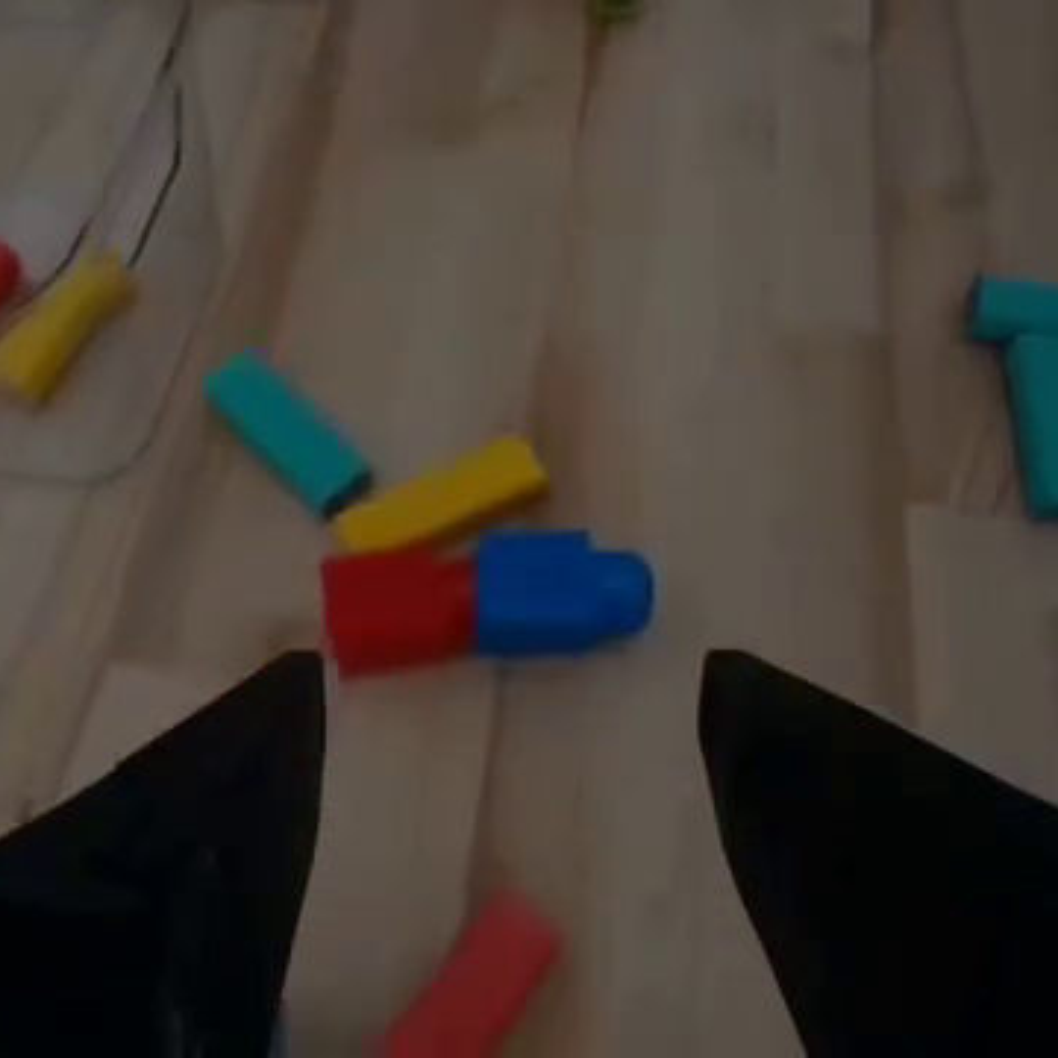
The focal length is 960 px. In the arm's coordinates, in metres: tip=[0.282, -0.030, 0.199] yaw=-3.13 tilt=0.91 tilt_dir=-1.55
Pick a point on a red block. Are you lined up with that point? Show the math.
Red block: pixel (395, 592)
Where the gripper would land, going straight down: (486, 956)
Error right in the image ≈ -0.027 m
Error up in the image ≈ 0.105 m
Image right, in the arm's axes = (cos(yaw), sin(yaw)) = (cos(-3.13), sin(-3.13)) = (-1.000, -0.012)
Image up, in the arm's axes = (-sin(yaw), cos(yaw)) = (0.012, -1.000)
Move = error right · image right + error up · image up = -0.027 · (-1.000, -0.012) + 0.105 · (0.012, -1.000) = (0.028, -0.105) m
Goal = tip + move = (0.282, -0.030) + (0.028, -0.105) = (0.310, -0.135) m
Distance to move = √(0.028² + (-0.105)²) = 0.109 m
Lined up (within 0.02 m)? 0.109 ≥ 0.02, so no
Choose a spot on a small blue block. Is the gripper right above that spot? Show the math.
Small blue block: pixel (1050, 383)
Where the gripper would land, going straight down: (486, 956)
Error right in the image ≈ 0.216 m
Error up in the image ≈ 0.195 m
Image right, in the arm's axes = (cos(yaw), sin(yaw)) = (cos(-3.13), sin(-3.13)) = (-1.000, -0.012)
Image up, in the arm's axes = (-sin(yaw), cos(yaw)) = (0.012, -1.000)
Move = error right · image right + error up · image up = 0.216 · (-1.000, -0.012) + 0.195 · (0.012, -1.000) = (-0.214, -0.198) m
Goal = tip + move = (0.282, -0.030) + (-0.214, -0.198) = (0.068, -0.228) m
Distance to move = √((-0.214)² + (-0.198)²) = 0.292 m
Lined up (within 0.02 m)? 0.292 ≥ 0.02, so no
